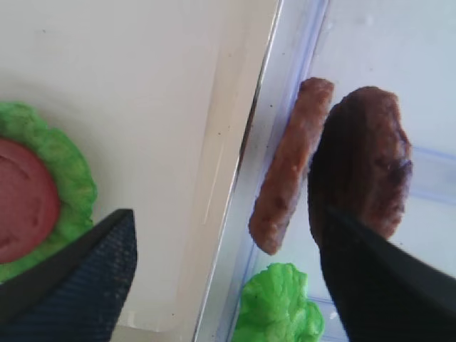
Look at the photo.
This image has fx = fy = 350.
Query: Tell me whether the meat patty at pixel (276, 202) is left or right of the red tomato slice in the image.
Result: right
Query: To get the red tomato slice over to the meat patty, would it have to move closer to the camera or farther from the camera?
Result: closer
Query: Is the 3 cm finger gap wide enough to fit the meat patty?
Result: Yes.
